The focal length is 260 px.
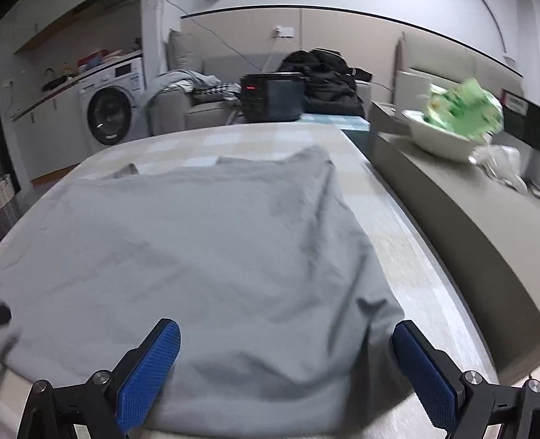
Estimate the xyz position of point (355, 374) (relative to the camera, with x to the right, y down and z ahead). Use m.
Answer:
(0.051, 0.091, 0.125)

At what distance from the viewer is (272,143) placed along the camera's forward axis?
19.70 inches

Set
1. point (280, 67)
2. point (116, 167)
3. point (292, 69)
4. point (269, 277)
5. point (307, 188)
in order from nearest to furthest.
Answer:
point (269, 277) → point (307, 188) → point (116, 167) → point (292, 69) → point (280, 67)

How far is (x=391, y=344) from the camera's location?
102mm

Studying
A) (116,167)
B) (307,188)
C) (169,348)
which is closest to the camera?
(169,348)

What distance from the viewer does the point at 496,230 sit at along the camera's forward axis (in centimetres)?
16.0

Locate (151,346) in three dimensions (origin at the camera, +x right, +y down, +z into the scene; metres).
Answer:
(-0.046, 0.047, 0.082)

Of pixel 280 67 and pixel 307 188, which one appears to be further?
pixel 280 67

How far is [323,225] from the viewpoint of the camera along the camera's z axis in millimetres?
244

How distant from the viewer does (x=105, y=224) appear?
28.0cm

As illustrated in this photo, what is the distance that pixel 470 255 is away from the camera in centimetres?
17.0

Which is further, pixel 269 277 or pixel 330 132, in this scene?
pixel 330 132

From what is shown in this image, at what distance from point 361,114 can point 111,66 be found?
2.091 meters

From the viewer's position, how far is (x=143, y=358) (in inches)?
2.89

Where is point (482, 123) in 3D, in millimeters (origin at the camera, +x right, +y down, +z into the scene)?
(264, -135, 223)

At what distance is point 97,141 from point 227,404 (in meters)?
2.579

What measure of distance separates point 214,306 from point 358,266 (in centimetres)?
11.6

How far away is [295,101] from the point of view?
0.991m

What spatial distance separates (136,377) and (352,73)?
1.844 metres

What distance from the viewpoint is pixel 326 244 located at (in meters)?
0.220

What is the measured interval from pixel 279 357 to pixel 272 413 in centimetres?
3.6

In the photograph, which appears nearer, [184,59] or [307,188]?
[307,188]

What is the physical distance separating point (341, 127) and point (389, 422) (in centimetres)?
105.1
